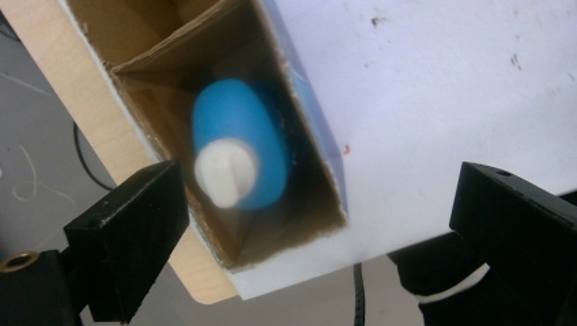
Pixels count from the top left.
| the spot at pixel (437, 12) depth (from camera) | 0.288 m |
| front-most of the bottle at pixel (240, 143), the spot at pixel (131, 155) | the bottle at pixel (240, 143) |
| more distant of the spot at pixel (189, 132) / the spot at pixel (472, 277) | the spot at pixel (472, 277) |
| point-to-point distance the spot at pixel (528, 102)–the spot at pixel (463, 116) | 0.064 m |
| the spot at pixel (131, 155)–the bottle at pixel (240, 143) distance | 0.304 m |
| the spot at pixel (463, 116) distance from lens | 0.314 m |
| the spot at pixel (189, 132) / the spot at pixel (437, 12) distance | 0.262 m |
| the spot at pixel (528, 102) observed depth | 0.302 m |
